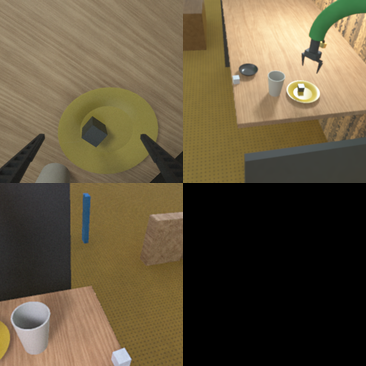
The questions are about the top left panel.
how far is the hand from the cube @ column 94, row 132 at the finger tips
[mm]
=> 85
